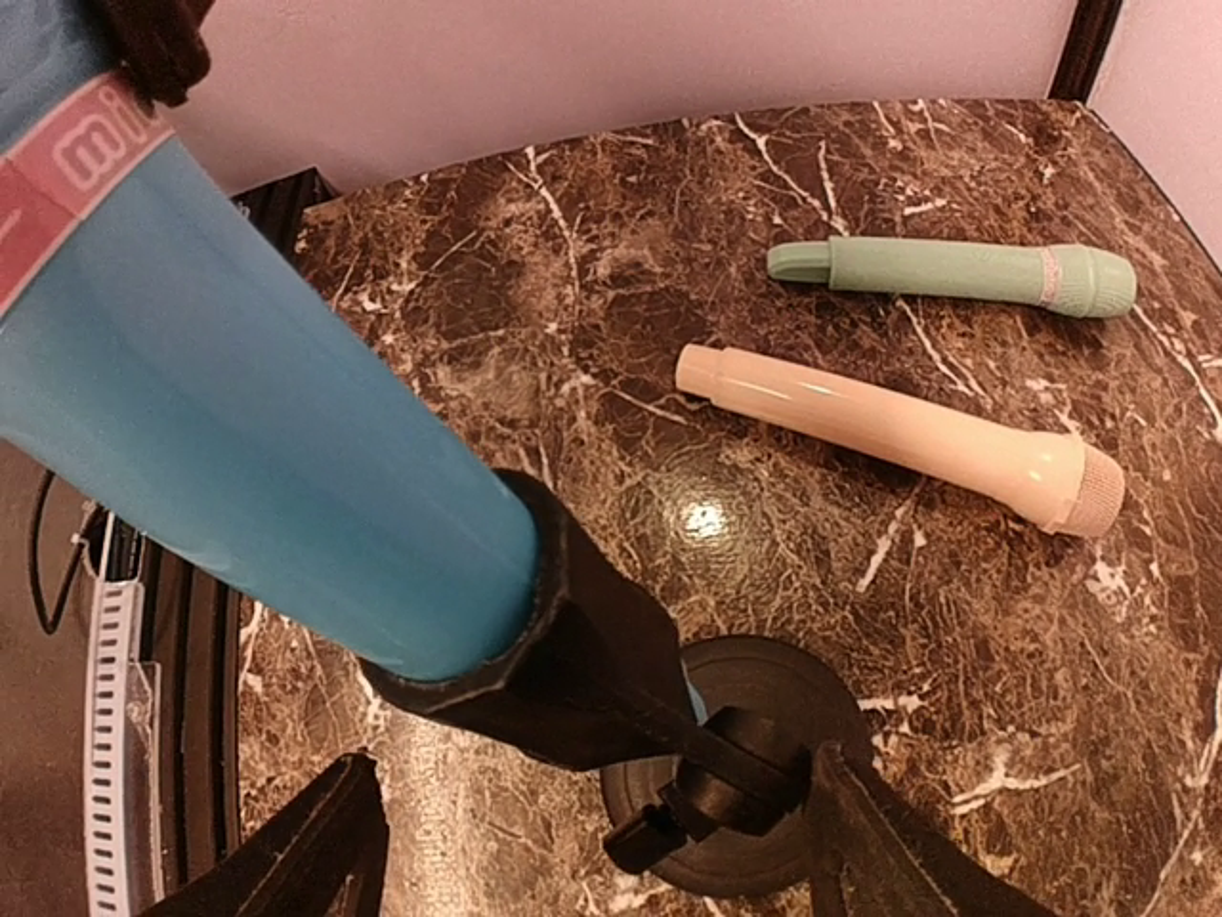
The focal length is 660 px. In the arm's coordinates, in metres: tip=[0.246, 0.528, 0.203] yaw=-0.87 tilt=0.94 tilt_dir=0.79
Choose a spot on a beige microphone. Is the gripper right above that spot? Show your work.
Beige microphone: pixel (1054, 478)
Where the gripper would land: (645, 784)
Offset right in the image ~ 0.194 m
Offset up in the image ~ 0.111 m
Image right, in the arm's axes = (cos(yaw), sin(yaw)) = (cos(-0.87), sin(-0.87)) = (0.645, -0.764)
Image up, in the arm's axes = (-sin(yaw), cos(yaw)) = (0.764, 0.645)
Move = offset right * image right + offset up * image up = 0.194 * (0.645, -0.764) + 0.111 * (0.764, 0.645) = (0.210, -0.077) m
Target = tip + move = (0.246, 0.528) + (0.210, -0.077) = (0.456, 0.451) m
Distance to move = sqrt(0.210**2 + (-0.077)**2) = 0.224 m
Lined up (within 0.02 m)? 0.224 >= 0.02, so no
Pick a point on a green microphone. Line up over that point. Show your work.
Green microphone: pixel (1079, 281)
Where the gripper would land: (645, 784)
Offset right in the image ~ 0.266 m
Offset up in the image ~ 0.233 m
Image right, in the arm's axes = (cos(yaw), sin(yaw)) = (cos(-0.87), sin(-0.87)) = (0.645, -0.764)
Image up, in the arm's axes = (-sin(yaw), cos(yaw)) = (0.764, 0.645)
Move = offset right * image right + offset up * image up = 0.266 * (0.645, -0.764) + 0.233 * (0.764, 0.645) = (0.350, -0.053) m
Target = tip + move = (0.246, 0.528) + (0.350, -0.053) = (0.596, 0.475) m
Distance to move = sqrt(0.350**2 + (-0.053)**2) = 0.354 m
Lined up before the move (within 0.02 m)? 0.354 >= 0.02, so no
